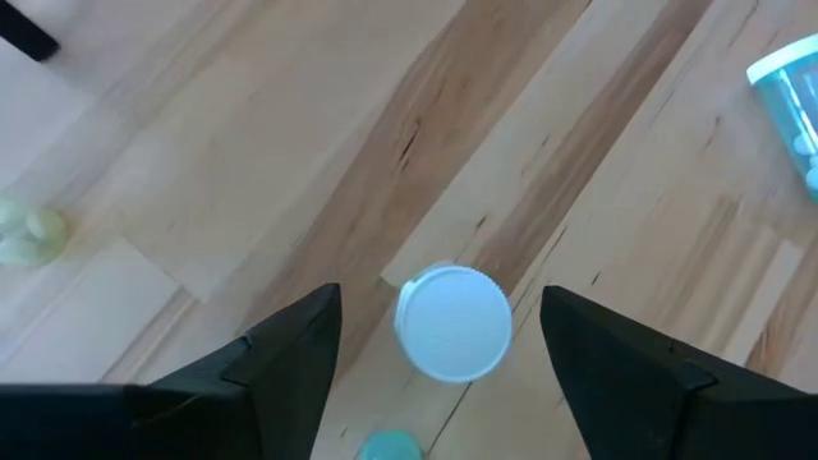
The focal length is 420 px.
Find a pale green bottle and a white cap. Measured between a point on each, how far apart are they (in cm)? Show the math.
Pale green bottle: at (32, 228), depth ~ 14.7 cm
White cap: at (764, 65), depth ~ 16.5 cm
Gap across the image ~ 28.6 cm
Depth gap = 16.5 - 14.7 = 1.8 cm
Straight-line distance = sqrt(gap across the image**2 + depth gap**2) = sqrt(28.6**2 + 1.8**2) = 28.7 cm
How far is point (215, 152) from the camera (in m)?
0.157
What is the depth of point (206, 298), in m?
0.146
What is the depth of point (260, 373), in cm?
6.1
